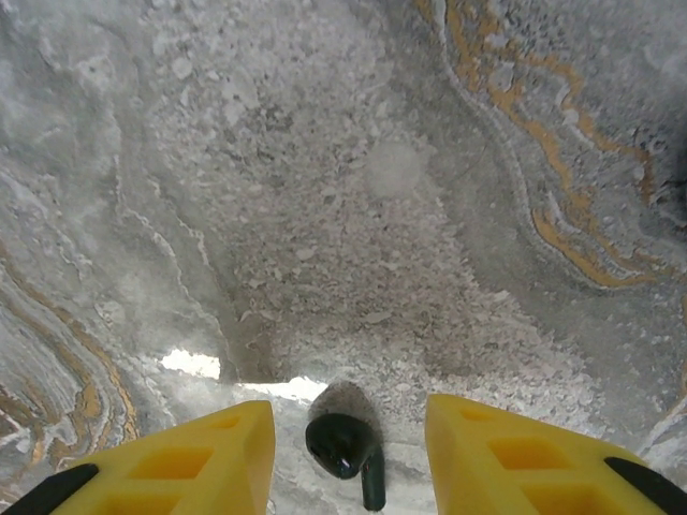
how much distance between gripper fingers and the black earbud
Reply in plain English. -> The gap between the jaw tips and the black earbud is about 9 mm.
